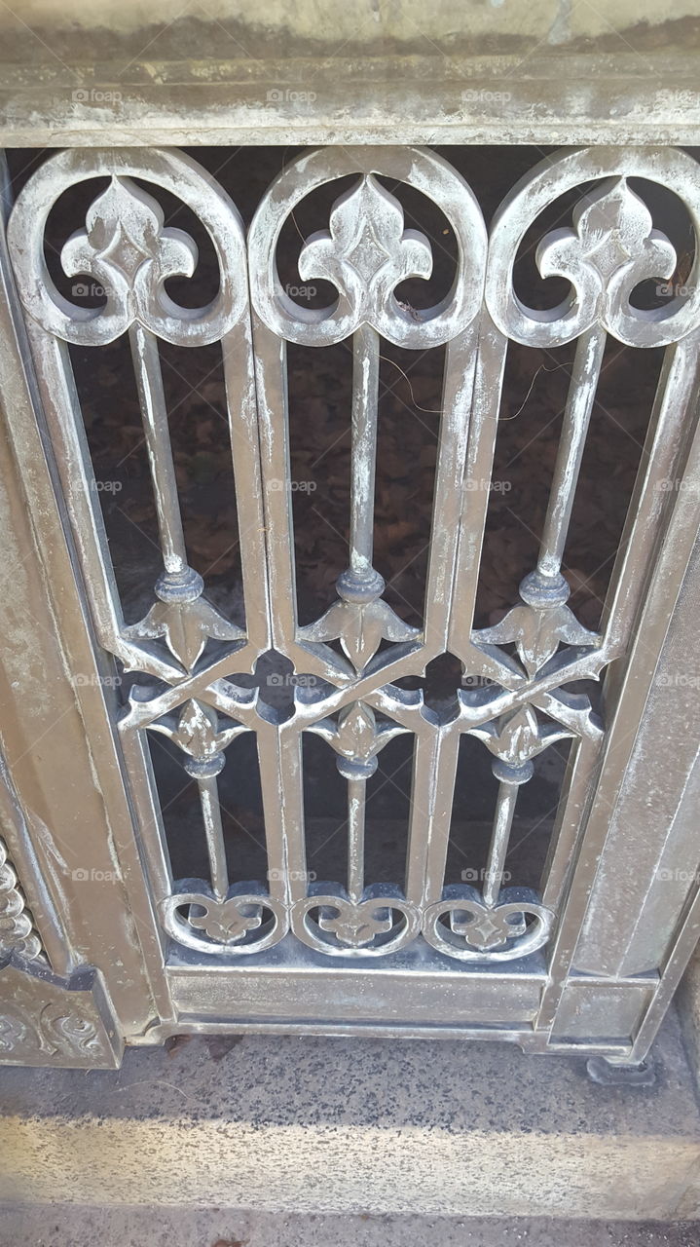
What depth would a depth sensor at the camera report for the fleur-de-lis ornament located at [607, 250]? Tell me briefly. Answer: Close to 96.3 centimeters.
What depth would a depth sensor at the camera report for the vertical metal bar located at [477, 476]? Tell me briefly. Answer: Close to 109.7 centimeters.
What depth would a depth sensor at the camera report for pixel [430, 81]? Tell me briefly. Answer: Close to 89.5 centimeters.
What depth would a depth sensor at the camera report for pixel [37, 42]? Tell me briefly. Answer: Close to 88.2 centimeters.
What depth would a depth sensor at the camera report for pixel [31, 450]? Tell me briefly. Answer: Close to 106.6 centimeters.
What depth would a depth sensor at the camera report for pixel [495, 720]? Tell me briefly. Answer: Close to 130.3 centimeters.
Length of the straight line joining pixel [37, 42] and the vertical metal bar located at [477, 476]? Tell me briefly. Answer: Somewhere around 48.8 centimeters.
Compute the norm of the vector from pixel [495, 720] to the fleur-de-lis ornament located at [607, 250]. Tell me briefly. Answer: approx 51.9 centimeters
